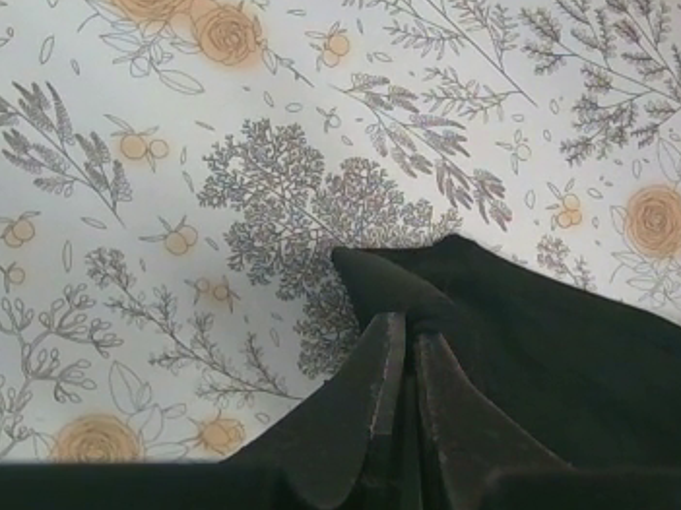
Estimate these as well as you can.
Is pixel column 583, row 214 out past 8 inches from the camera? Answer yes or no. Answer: Yes.
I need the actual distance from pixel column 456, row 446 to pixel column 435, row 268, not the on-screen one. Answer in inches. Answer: 11.4 inches.
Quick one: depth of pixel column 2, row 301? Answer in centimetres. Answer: 34.9 centimetres.
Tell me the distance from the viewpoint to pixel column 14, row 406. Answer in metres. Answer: 0.352 metres.
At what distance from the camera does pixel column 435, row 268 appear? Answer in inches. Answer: 14.6 inches.
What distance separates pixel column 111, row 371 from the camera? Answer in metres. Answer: 0.357 metres.
